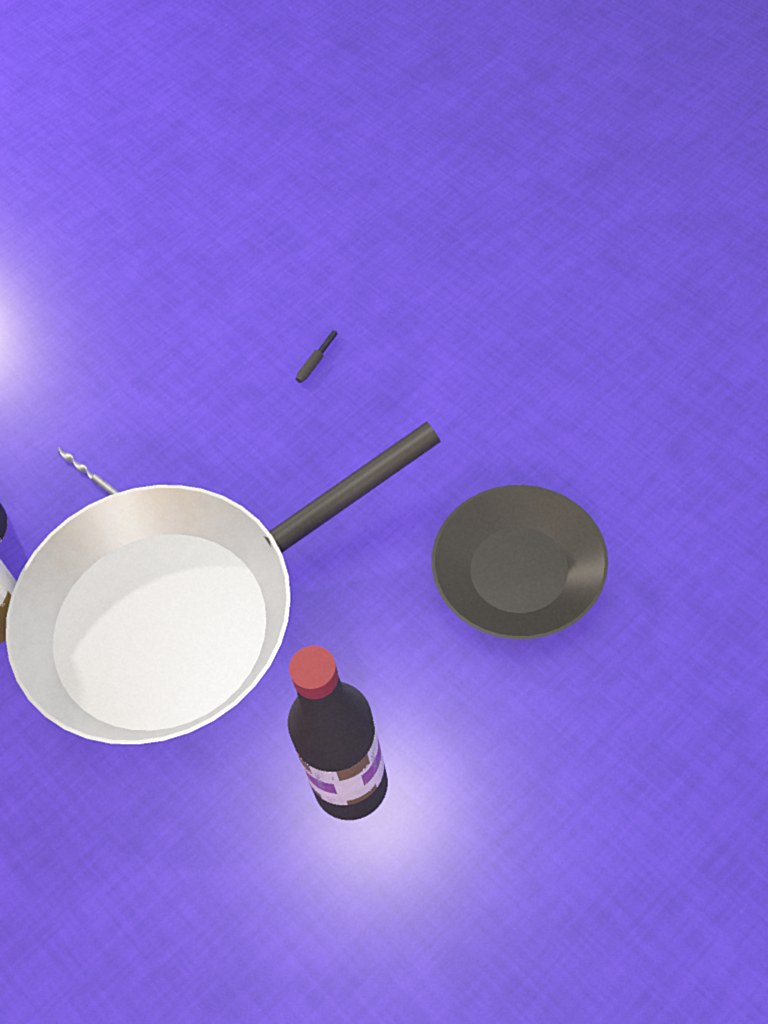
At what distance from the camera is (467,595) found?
107.0 centimetres

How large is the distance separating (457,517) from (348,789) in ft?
0.914

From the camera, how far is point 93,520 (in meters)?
1.111

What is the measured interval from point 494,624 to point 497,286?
379 millimetres

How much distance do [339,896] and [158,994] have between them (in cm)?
15.1

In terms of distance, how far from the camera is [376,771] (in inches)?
36.94

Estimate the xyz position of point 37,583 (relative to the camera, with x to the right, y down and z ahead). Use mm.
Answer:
(-299, 62, 1087)

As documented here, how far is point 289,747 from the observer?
1.024 meters

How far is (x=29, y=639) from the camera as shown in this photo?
106.5 centimetres

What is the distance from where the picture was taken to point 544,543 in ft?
3.594

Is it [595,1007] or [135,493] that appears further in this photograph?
[135,493]

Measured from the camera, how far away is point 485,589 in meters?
1.078

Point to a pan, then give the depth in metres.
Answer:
[164,604], 1.096 metres

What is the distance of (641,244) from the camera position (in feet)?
4.148

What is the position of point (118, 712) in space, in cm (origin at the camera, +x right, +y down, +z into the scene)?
(-22.1, 16.7, 104.8)

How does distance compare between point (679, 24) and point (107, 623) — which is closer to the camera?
point (107, 623)

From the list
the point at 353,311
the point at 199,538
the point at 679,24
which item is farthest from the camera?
the point at 679,24

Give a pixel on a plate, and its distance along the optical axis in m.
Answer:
(519, 562), 1.088 m

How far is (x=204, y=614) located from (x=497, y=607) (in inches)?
9.94
